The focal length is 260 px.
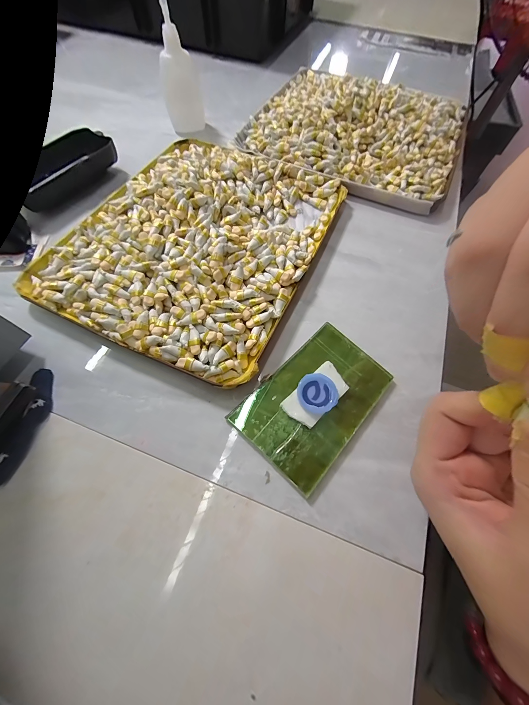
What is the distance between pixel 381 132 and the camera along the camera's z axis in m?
0.30

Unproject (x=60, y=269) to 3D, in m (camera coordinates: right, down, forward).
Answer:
(-0.163, -0.066, 0.214)

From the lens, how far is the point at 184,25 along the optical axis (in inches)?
16.17

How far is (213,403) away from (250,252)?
127mm

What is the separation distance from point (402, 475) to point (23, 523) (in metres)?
0.22

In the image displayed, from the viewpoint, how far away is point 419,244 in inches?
9.82

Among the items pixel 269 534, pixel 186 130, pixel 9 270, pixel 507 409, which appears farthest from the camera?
pixel 186 130

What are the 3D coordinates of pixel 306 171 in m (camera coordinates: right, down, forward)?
(0.044, -0.186, 0.273)

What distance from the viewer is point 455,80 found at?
0.47 meters

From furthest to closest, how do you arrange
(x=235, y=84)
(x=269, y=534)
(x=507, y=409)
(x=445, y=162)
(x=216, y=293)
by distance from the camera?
1. (x=235, y=84)
2. (x=445, y=162)
3. (x=216, y=293)
4. (x=269, y=534)
5. (x=507, y=409)

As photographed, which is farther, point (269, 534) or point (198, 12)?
point (198, 12)

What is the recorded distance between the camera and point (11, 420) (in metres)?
0.16

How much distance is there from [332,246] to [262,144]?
0.15m

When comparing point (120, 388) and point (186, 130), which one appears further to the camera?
point (186, 130)

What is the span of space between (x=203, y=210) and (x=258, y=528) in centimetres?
25.1

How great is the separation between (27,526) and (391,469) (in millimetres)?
213

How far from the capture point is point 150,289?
0.20 m

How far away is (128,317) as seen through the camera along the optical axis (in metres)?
0.19

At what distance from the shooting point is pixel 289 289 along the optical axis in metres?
0.21

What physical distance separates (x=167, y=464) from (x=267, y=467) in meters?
0.06

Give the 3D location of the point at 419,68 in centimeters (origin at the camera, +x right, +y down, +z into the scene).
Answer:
(28.0, -51.0, 47.3)

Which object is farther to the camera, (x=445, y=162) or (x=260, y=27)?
(x=260, y=27)

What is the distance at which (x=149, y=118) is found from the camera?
13.52 inches
